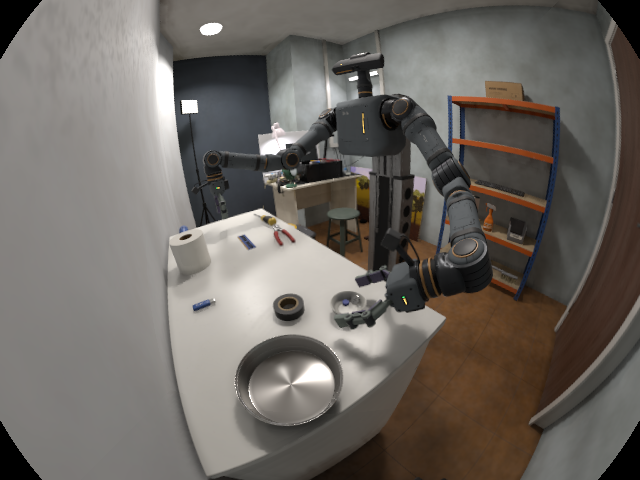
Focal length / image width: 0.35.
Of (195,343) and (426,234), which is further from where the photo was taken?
(426,234)

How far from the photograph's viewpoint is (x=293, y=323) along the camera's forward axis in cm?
39.9

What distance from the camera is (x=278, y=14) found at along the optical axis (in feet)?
4.27

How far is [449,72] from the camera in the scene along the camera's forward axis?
136.9 cm

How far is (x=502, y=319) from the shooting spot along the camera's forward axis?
1.15 metres

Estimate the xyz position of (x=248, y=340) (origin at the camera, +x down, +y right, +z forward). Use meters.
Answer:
(0.184, -0.131, 0.361)

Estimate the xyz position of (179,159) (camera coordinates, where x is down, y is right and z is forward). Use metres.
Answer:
(-0.854, -1.490, 1.913)

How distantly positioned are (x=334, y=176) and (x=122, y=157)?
6.508ft

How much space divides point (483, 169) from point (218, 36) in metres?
2.99

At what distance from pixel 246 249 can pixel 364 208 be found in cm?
239.1

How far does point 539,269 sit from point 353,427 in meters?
2.06

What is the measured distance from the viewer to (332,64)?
222.0 cm

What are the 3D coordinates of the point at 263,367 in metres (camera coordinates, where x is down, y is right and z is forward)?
(0.198, -0.088, 0.298)

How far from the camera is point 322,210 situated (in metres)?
2.94

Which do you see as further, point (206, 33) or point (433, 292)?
point (206, 33)

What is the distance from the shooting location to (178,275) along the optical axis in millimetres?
563

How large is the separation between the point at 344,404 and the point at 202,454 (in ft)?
0.70

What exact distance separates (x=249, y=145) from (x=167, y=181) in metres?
1.64

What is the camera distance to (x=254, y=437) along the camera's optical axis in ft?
0.66

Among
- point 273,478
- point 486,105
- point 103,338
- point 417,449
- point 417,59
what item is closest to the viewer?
point 103,338

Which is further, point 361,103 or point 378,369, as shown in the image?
point 361,103

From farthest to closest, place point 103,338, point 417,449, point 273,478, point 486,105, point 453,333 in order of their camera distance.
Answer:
point 486,105 > point 453,333 > point 417,449 > point 273,478 > point 103,338

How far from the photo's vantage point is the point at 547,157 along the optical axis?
82.1 centimetres
